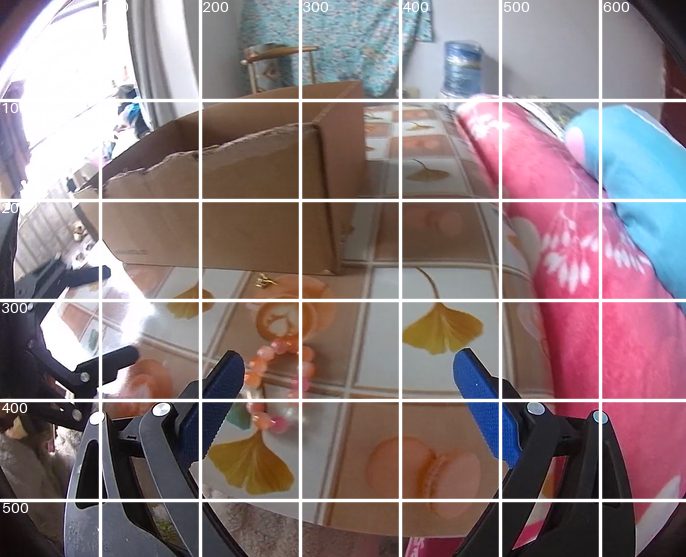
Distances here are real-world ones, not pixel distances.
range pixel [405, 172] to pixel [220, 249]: 22.2 centimeters
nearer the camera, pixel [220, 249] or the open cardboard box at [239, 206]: the open cardboard box at [239, 206]
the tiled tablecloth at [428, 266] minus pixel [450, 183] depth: -7.0 centimeters
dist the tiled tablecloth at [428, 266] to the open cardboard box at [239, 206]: 13.8 centimeters
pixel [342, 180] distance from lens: 17.5 centimeters
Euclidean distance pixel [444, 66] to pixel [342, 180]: 171.4 centimeters
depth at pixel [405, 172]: 28.9 centimeters
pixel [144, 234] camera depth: 18.5 centimeters
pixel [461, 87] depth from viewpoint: 116.8 centimeters
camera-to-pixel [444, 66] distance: 115.6 centimeters
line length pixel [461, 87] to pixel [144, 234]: 172.8 centimeters
